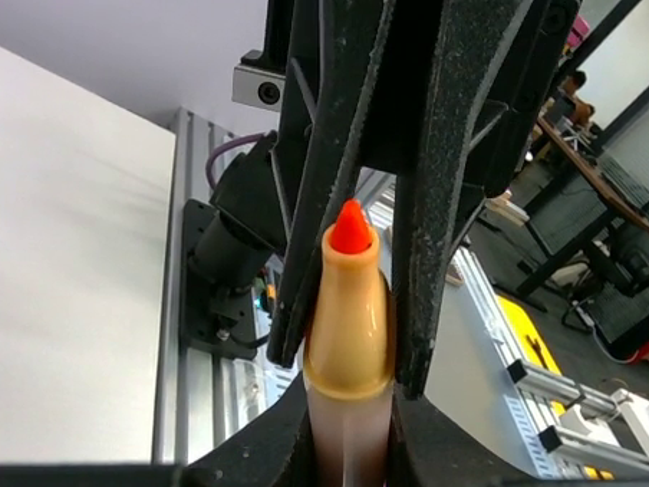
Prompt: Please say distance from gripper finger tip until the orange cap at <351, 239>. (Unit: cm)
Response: 7.7

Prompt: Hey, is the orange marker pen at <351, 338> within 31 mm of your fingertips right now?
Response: No

